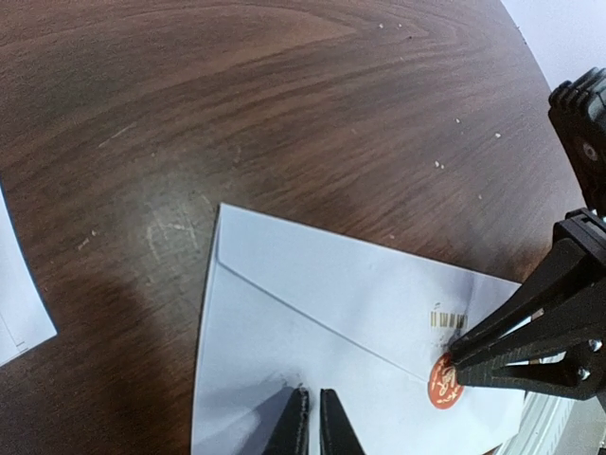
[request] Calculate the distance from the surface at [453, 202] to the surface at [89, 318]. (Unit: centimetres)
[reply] 16.6 centimetres
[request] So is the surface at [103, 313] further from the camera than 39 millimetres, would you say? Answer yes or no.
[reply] Yes
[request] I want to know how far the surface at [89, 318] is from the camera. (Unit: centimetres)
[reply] 7.0 centimetres
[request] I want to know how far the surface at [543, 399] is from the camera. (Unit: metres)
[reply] 0.199 metres
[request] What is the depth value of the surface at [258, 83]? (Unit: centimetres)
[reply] 10.9 centimetres
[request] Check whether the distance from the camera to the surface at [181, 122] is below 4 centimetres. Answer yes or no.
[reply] No
